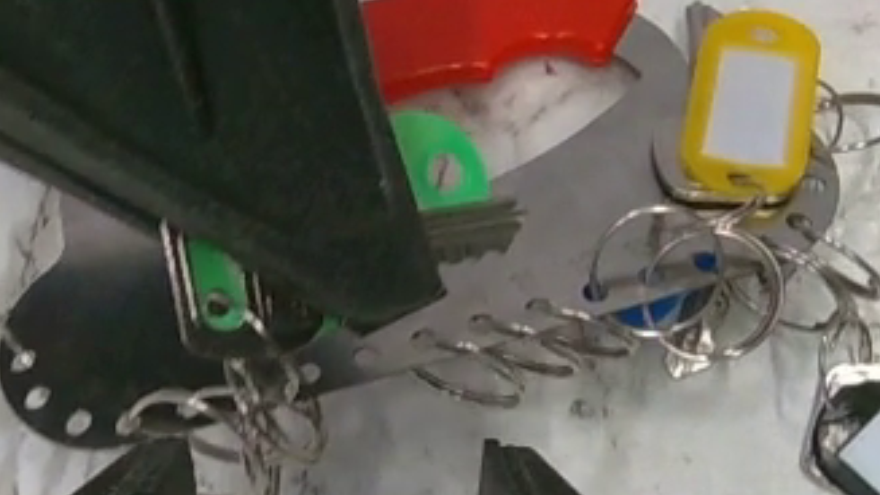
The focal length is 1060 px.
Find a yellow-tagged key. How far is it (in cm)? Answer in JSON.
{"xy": [754, 76], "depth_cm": 18.8}
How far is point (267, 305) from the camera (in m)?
0.142
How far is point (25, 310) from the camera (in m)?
0.221
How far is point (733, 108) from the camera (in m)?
0.187
